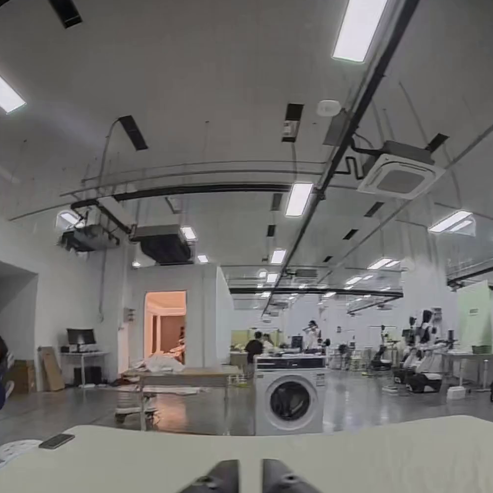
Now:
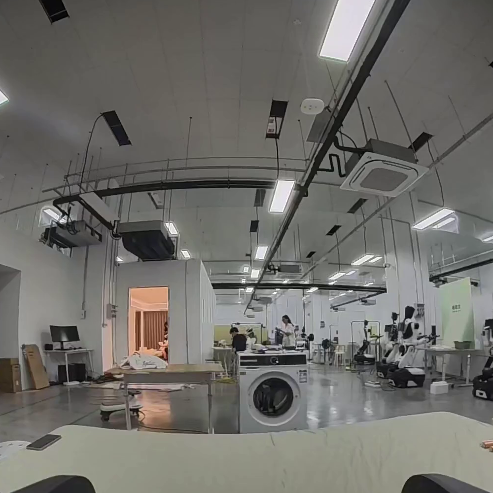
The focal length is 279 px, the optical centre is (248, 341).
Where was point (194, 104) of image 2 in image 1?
[210, 108]
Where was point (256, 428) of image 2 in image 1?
[272, 431]
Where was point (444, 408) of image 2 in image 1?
[461, 413]
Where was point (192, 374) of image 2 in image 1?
[208, 377]
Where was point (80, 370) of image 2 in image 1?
[95, 373]
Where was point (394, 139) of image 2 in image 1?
[410, 140]
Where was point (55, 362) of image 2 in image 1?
[71, 365]
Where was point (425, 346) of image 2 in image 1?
[442, 350]
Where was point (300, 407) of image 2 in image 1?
[317, 412]
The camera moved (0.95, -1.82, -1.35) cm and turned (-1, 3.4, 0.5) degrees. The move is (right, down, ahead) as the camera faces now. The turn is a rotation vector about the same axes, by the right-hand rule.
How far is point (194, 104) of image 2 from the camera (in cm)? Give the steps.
In image 1: (210, 108)
Lens distortion: too large to triangulate
Depth ~ 395.2 cm
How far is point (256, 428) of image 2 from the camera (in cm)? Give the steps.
In image 1: (272, 431)
Lens distortion: small
Corrected for the turn = (272, 431) rotated by (1, -3.4, -0.5) degrees = (256, 425)
Disparity in y = 425 - 428 = -3 px, too small to triangulate
Depth ~ 233.8 cm
